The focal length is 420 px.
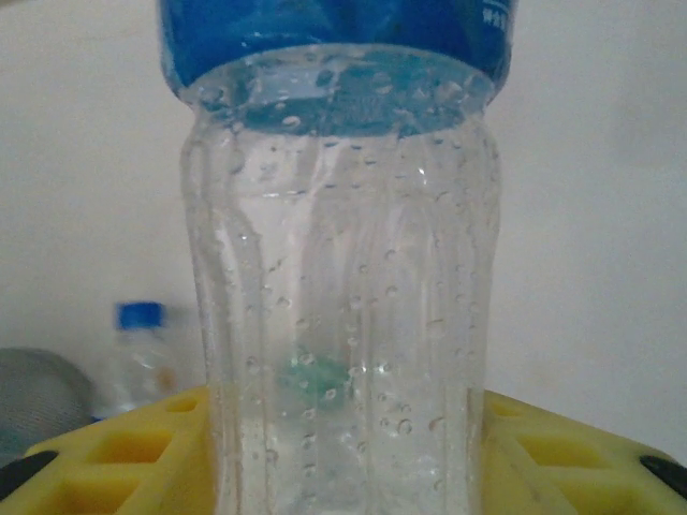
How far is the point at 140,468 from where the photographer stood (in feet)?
0.20

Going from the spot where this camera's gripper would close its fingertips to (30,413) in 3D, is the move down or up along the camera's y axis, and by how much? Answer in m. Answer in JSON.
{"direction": "down", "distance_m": 0.068}

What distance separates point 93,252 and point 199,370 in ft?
0.45

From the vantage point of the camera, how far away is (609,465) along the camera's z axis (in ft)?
0.20

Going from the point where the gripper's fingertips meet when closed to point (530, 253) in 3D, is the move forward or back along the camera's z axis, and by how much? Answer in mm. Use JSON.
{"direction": "forward", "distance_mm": 168}

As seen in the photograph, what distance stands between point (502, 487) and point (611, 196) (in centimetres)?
24.6

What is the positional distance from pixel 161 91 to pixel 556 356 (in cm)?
35.7

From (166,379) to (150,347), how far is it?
2.4 centimetres

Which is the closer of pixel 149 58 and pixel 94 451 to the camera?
pixel 94 451

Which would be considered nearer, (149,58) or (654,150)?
(654,150)

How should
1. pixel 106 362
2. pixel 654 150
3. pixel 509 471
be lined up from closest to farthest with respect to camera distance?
pixel 509 471 → pixel 654 150 → pixel 106 362

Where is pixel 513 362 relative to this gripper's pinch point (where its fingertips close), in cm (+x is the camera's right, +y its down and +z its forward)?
(10.3, 3.0, 16.2)

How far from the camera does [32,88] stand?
1.276 ft

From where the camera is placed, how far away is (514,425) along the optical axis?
73 millimetres

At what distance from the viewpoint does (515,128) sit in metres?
0.28

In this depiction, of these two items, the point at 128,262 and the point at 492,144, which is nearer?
the point at 492,144

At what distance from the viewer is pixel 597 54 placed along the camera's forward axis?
268mm

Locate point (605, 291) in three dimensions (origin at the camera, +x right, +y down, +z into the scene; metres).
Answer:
(0.157, 0.020, 0.248)

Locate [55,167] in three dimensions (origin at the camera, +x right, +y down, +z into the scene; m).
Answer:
(-0.253, -0.079, 0.369)

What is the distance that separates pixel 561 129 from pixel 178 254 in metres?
0.28

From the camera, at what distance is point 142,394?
26.1 cm

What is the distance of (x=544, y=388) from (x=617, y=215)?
11.4 cm

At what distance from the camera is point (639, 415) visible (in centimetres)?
23.5

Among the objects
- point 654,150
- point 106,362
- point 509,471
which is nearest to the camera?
point 509,471

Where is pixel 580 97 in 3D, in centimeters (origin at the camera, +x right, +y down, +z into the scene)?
(15.3, -10.3, 26.7)

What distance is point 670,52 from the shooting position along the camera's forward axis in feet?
0.85

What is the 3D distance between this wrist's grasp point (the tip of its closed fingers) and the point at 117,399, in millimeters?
223
